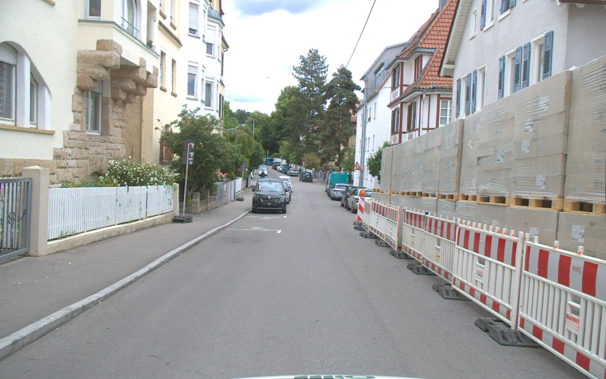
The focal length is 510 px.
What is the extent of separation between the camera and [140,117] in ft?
72.6

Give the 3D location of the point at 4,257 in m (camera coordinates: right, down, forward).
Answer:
(-4.86, 1.08, 8.17)

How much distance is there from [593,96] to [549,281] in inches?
67.7

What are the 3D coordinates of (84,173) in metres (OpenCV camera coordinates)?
(-6.64, -0.37, 15.13)

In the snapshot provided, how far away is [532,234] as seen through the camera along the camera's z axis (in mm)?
5347

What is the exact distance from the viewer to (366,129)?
52.9 metres

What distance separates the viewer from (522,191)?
6.04 meters

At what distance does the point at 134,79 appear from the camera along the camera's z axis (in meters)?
17.1

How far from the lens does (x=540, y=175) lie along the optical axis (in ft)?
18.4

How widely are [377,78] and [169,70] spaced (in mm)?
30854

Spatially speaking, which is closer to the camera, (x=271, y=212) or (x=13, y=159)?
(x=13, y=159)

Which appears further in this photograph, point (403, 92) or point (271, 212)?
point (403, 92)

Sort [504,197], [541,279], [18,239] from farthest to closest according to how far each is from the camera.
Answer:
[18,239] → [504,197] → [541,279]

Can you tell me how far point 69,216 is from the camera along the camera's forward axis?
1012 centimetres

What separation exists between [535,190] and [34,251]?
791 cm

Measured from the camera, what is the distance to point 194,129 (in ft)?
72.2

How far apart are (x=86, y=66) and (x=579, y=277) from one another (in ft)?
45.6

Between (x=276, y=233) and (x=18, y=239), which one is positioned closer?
(x=18, y=239)

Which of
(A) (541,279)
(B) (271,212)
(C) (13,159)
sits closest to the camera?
(A) (541,279)

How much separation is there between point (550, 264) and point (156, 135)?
20007 mm

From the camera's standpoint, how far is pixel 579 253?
4456mm

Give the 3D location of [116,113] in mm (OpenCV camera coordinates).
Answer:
(-6625, -2394, 17631)

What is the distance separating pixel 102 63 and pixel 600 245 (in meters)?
13.7
